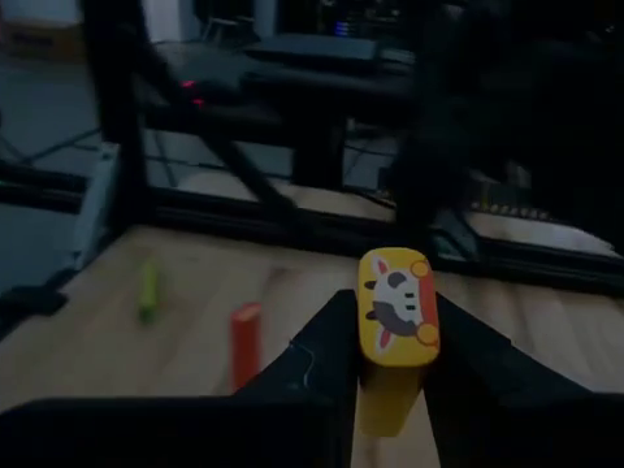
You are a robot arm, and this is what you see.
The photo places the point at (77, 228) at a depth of 0.491 m.
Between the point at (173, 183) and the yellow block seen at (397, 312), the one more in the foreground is the yellow block seen at (397, 312).
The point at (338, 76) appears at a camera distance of 0.766 m.
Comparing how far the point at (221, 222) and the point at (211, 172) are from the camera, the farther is the point at (211, 172).
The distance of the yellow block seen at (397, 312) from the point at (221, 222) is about 0.486 m.
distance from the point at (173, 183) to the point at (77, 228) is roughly 0.154 m
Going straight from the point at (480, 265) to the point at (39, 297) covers 0.475 m.
